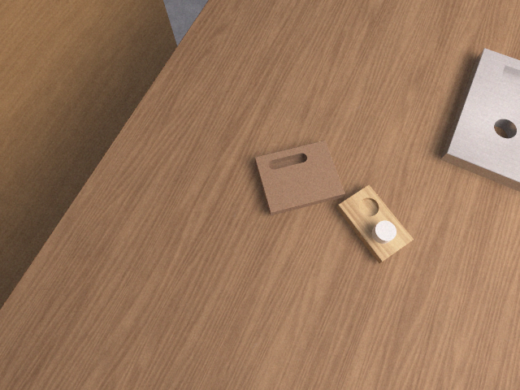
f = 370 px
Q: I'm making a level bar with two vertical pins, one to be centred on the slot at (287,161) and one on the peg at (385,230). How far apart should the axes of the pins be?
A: 12.6 cm
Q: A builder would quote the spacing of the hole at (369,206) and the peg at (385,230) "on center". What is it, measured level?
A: 3.1 cm
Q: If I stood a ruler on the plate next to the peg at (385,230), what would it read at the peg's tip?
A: 1.3 cm
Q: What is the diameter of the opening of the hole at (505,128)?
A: 2.5 cm
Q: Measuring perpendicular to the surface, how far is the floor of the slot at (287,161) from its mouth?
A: 1.0 cm
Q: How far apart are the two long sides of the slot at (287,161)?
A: 1.2 cm
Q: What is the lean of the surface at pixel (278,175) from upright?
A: 90°
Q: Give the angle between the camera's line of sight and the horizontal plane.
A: 70°
